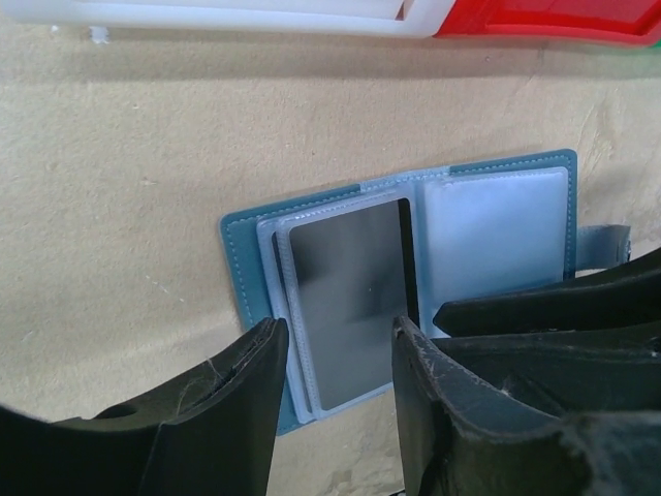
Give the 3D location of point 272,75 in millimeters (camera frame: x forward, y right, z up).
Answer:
(161, -21, 62)

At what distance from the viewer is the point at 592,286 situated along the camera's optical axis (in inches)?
6.39

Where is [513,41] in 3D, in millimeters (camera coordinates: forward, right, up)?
(198, 84, 95)

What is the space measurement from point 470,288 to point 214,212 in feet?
0.382

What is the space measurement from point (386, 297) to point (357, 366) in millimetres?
34

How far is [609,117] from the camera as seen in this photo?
0.776ft

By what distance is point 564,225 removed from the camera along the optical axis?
19.2cm

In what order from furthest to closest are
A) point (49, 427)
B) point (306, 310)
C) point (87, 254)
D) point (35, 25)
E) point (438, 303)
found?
1. point (438, 303)
2. point (306, 310)
3. point (87, 254)
4. point (35, 25)
5. point (49, 427)

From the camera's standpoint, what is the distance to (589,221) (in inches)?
9.90

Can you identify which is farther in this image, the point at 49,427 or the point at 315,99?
the point at 315,99

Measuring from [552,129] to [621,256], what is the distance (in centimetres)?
7.3

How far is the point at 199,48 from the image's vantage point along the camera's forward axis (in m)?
0.150

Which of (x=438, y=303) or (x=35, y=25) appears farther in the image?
(x=438, y=303)

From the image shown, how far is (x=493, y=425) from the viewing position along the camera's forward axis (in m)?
0.061

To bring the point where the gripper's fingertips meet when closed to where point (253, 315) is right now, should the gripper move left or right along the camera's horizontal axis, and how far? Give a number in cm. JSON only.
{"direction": "left", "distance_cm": 3.3}

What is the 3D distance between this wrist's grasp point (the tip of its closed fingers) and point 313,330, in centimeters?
3.8

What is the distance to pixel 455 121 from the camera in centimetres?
19.7

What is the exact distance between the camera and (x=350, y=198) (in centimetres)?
18.0

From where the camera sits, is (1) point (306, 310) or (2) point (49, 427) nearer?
(2) point (49, 427)

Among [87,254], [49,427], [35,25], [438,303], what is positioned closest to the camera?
[49,427]

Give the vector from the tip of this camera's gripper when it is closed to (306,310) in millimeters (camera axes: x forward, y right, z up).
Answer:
(33, -12, 1)

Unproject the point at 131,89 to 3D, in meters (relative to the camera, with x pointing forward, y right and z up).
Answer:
(0.145, -0.063, 0.050)

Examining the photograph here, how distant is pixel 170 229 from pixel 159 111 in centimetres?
4.0

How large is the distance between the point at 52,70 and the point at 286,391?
5.55 inches

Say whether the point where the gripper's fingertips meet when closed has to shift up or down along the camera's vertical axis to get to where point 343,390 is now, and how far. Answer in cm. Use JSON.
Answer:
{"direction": "down", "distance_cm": 3.7}

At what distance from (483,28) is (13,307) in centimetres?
18.2

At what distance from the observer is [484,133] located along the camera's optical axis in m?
0.205
